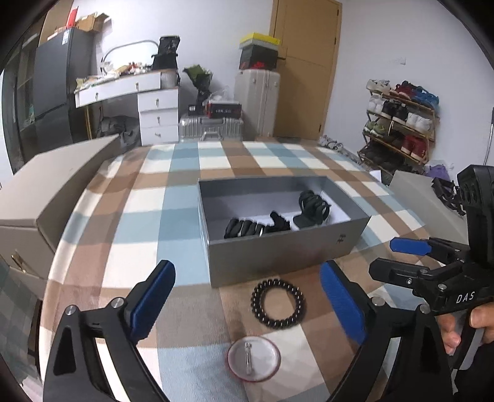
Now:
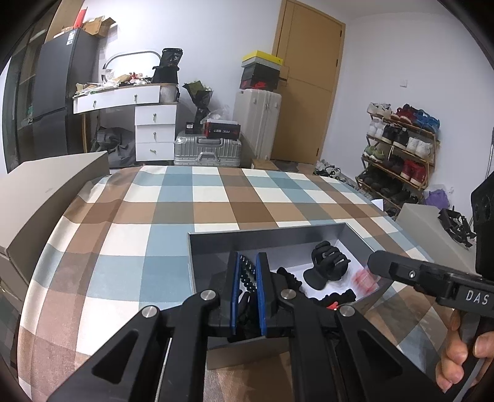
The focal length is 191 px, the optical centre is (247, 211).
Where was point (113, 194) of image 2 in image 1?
[129, 169]
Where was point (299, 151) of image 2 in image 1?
[301, 128]
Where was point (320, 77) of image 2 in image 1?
[319, 55]
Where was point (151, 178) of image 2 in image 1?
[162, 153]
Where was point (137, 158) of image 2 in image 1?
[143, 143]
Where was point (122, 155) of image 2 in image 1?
[127, 141]
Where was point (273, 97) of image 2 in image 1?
[272, 76]
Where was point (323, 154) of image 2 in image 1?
[325, 130]
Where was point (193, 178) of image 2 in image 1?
[199, 151]
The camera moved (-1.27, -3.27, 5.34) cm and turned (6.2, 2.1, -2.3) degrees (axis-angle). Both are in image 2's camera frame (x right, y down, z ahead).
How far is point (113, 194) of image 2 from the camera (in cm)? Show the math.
Match in image 1: (129, 169)
Lens distortion: too large to triangulate
Depth ≈ 28.4 cm
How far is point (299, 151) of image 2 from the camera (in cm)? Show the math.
Match in image 1: (301, 128)
Lens distortion: too large to triangulate
Depth ≈ 220.1 cm
